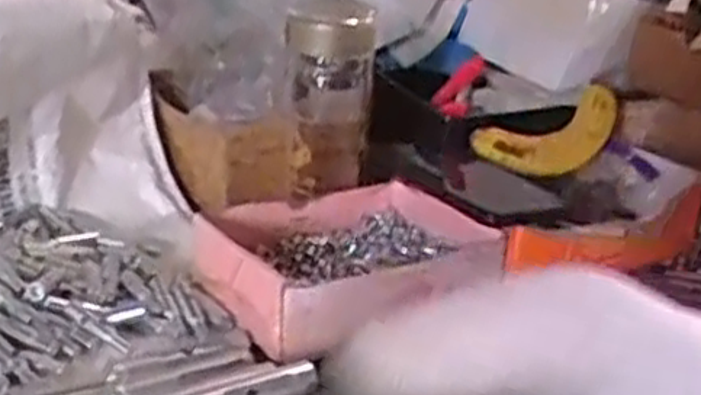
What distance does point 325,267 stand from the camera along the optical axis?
0.691 m

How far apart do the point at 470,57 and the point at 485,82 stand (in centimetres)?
2.6

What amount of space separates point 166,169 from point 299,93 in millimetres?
157

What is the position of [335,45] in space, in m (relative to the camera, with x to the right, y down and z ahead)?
(-0.011, -0.110, 0.698)

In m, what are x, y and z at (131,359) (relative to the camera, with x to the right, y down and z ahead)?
(-0.132, 0.097, 0.566)

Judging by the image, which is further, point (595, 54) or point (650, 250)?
point (595, 54)

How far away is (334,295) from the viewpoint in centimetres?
56.2

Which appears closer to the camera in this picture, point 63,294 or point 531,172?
point 63,294

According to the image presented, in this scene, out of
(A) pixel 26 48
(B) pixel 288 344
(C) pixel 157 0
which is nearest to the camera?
(B) pixel 288 344

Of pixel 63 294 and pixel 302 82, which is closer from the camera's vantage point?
pixel 63 294

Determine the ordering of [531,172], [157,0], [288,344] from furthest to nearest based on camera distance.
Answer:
[157,0], [531,172], [288,344]

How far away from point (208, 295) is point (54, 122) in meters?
0.222

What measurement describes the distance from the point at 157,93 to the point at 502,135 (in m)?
0.302

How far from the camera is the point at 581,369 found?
160mm

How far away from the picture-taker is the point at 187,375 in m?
0.545

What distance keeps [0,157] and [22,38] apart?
107 millimetres

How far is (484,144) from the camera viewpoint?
79.4 cm

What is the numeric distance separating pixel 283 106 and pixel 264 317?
0.764 ft

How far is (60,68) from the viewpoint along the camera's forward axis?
726 mm

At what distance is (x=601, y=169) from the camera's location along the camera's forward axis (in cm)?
78.2

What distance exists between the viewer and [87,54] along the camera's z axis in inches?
28.86

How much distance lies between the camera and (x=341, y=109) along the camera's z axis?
0.734 meters

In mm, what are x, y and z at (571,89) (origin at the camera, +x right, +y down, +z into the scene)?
(193, -95, 856)
